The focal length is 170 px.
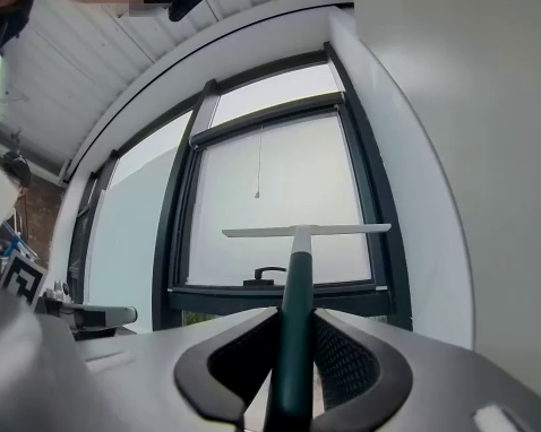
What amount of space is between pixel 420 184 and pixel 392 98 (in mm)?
216

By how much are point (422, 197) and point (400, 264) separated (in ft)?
0.675

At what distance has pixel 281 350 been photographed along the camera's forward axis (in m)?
0.084

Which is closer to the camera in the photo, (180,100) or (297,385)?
(297,385)

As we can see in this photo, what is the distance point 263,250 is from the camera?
2.138 feet

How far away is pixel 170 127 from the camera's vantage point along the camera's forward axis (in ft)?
4.580

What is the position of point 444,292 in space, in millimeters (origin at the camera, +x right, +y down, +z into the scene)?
(286, 126, 182)

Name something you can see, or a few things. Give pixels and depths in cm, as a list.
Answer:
- squeegee [299,285]: 11.2 cm

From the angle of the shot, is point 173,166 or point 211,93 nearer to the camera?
point 173,166

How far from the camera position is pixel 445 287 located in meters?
0.180

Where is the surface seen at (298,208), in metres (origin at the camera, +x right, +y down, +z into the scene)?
(0.105, -0.029, 0.654)

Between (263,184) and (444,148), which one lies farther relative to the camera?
(263,184)

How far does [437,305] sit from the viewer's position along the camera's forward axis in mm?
199

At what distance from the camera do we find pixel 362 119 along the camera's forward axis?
0.550m

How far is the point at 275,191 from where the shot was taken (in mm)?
718

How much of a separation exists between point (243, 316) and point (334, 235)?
0.544m

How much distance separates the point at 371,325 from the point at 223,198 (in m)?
0.809

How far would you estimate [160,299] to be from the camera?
0.638 metres
